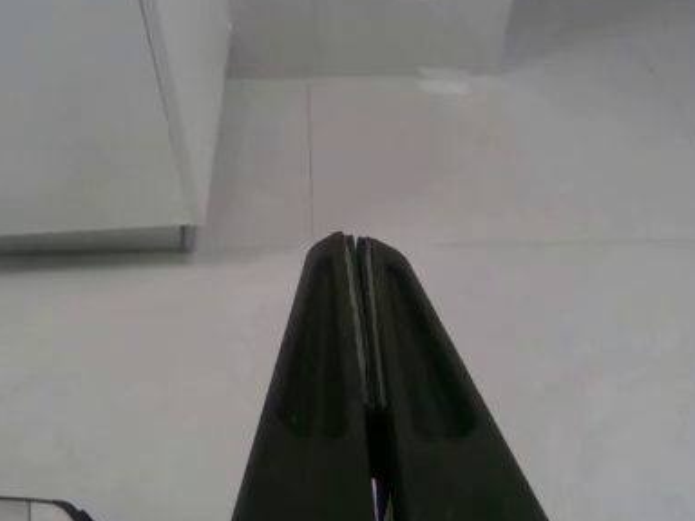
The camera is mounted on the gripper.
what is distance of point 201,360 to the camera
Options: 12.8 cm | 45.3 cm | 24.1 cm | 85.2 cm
85.2 cm
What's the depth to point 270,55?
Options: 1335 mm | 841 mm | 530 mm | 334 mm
1335 mm
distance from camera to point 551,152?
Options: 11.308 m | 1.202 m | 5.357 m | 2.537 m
1.202 m
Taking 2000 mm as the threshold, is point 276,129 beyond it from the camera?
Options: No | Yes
No
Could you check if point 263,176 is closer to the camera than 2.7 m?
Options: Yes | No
Yes
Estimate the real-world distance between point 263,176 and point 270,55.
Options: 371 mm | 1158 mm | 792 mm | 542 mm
371 mm
